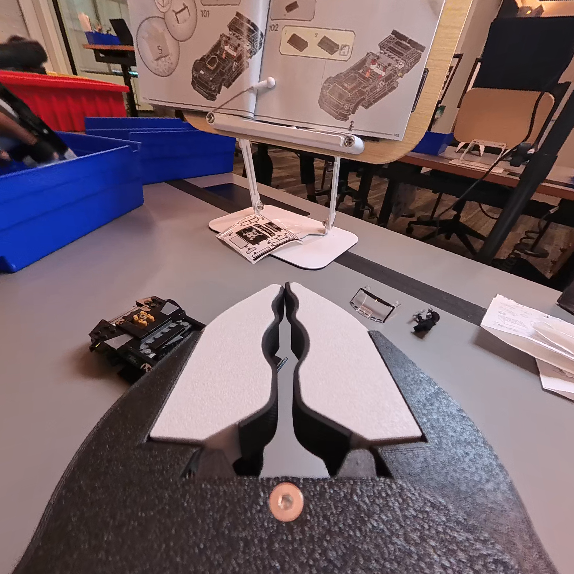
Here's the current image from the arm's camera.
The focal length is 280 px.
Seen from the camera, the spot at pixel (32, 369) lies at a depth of 22 cm.
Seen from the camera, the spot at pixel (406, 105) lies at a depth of 32 cm.
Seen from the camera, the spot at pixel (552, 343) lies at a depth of 27 cm.
